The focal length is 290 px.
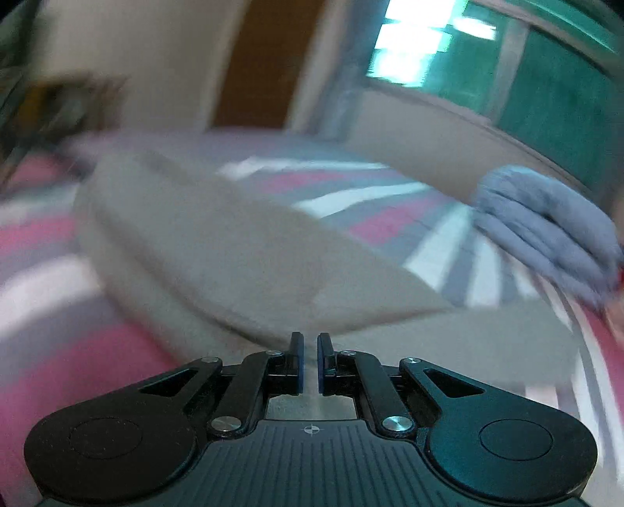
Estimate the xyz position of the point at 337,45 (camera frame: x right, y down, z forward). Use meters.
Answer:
(0.129, -1.432, 1.452)

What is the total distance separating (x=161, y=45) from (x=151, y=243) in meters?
2.11

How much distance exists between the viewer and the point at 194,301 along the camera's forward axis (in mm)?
191

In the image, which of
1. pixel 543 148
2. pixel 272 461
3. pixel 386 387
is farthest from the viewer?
pixel 543 148

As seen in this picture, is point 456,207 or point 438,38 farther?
point 438,38

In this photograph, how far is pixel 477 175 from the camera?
1384 mm

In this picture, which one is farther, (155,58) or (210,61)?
(210,61)

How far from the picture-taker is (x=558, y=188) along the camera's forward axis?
0.56 metres

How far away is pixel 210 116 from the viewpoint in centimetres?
206.9

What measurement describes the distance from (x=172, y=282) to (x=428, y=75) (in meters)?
1.82

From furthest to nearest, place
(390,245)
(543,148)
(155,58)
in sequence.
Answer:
1. (155,58)
2. (543,148)
3. (390,245)

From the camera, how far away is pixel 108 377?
0.13m

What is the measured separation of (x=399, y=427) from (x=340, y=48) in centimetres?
187.8

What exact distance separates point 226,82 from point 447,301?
2.35m

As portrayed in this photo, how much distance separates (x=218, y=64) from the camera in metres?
1.84

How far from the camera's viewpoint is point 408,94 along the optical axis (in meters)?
1.42

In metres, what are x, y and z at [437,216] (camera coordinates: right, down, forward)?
(0.301, -0.133, 0.682)

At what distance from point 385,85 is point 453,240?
138.3cm

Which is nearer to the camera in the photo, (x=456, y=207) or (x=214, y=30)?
(x=456, y=207)

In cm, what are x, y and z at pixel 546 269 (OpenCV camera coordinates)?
(60.6, 0.0, 59.5)

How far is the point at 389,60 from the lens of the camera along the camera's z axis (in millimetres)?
1439

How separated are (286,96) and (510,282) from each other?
1.84 metres

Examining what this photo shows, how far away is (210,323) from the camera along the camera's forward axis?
0.18 m
